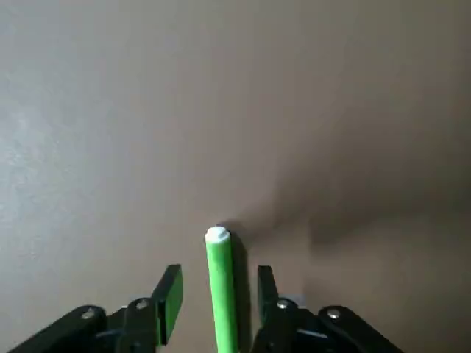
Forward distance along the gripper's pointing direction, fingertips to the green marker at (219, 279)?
18 millimetres.
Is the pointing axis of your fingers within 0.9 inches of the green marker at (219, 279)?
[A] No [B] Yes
[B] Yes
